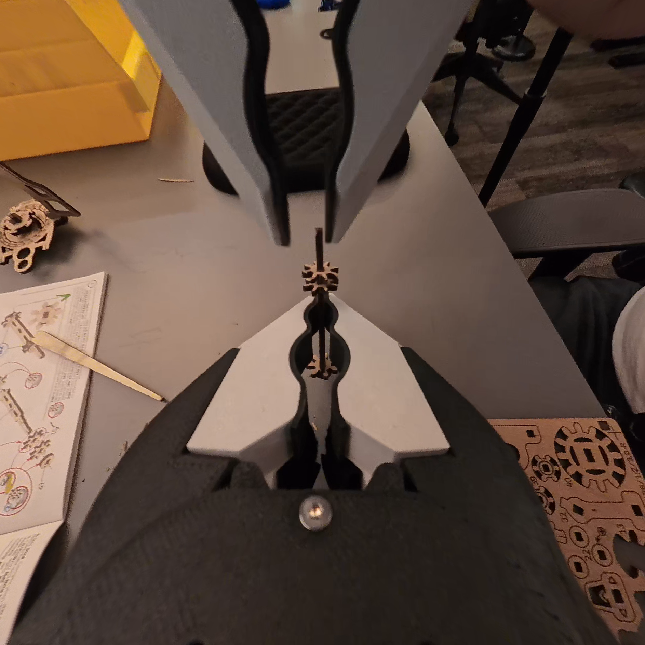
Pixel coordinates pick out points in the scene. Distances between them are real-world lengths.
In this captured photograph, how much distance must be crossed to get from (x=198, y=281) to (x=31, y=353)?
11.2cm

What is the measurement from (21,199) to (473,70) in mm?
1792

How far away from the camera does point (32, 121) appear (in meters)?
0.246

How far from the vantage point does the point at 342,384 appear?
0.268ft

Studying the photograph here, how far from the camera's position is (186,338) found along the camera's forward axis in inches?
7.05

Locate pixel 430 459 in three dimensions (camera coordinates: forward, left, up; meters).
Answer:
(0.063, -0.025, -0.031)

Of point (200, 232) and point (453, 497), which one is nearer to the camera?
point (453, 497)

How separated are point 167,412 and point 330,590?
0.184 feet

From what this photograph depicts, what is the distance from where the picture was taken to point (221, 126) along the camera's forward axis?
0.201 feet

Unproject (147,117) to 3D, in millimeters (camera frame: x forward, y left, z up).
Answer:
(281, 178, 208)

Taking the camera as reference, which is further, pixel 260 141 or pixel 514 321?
pixel 514 321

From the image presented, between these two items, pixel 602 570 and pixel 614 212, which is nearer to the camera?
pixel 602 570

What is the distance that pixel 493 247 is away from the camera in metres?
0.199

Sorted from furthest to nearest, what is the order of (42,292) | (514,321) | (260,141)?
(42,292) > (514,321) > (260,141)

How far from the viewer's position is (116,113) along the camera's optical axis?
0.251 m

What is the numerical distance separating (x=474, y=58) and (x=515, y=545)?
185.6 centimetres

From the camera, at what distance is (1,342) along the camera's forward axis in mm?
183

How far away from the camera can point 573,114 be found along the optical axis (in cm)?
139.9

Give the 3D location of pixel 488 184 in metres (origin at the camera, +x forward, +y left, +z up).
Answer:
(0.652, -0.396, 0.327)

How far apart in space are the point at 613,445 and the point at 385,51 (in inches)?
7.64

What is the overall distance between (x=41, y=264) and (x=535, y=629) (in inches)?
12.38

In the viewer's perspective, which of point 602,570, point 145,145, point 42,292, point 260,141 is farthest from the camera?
point 145,145

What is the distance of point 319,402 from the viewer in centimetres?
15.7
